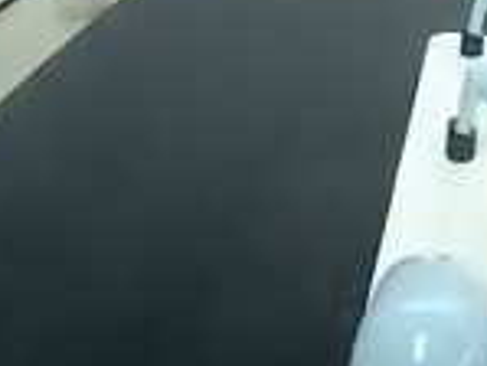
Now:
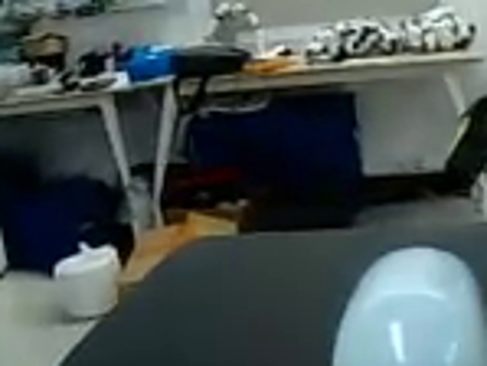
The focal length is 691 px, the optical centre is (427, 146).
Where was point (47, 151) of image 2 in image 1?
out of view
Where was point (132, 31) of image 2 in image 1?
out of view
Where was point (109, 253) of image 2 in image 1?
out of view
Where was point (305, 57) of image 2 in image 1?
out of view
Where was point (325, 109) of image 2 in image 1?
out of view
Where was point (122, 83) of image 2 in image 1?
out of view
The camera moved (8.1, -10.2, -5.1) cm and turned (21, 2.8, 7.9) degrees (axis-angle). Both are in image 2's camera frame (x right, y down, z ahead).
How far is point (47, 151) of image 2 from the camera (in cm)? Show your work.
Match in image 1: out of view, so can't triangulate
Depth by eye ~ 306.2 cm
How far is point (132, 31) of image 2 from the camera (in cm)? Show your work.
Match in image 1: out of view, so can't triangulate
Depth by eye ~ 310.0 cm
